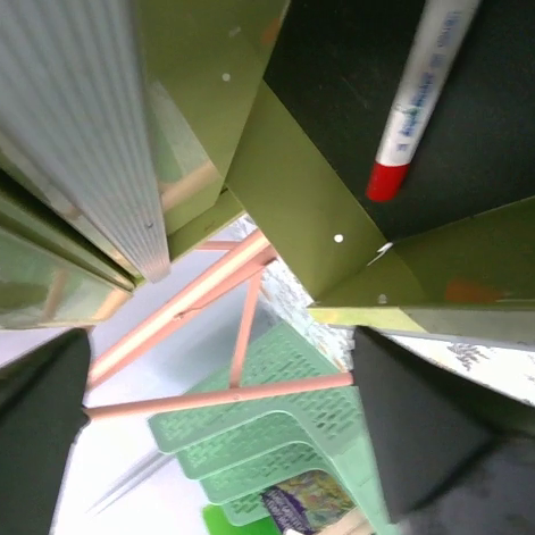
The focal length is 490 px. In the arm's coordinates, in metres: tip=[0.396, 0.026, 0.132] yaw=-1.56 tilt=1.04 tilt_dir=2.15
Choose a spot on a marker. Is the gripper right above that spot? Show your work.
Marker: pixel (451, 33)
Spot straight below the gripper: (502, 137)
Offset right in the image ≈ -0.032 m
Offset up in the image ≈ 0.022 m
Image right, in the arm's axes = (cos(yaw), sin(yaw)) = (cos(-1.56), sin(-1.56)) = (0.011, -1.000)
Image up, in the arm's axes = (-sin(yaw), cos(yaw)) = (1.000, 0.011)
Move = offset right · image right + offset up · image up = -0.032 · (0.011, -1.000) + 0.022 · (1.000, 0.011) = (0.022, 0.032) m
Target = tip + move = (0.396, 0.026) + (0.022, 0.032) = (0.418, 0.058) m
Distance to move = √(0.022² + 0.032²) = 0.039 m
Lined up (within 0.02 m)? 0.039 ≥ 0.02, so no
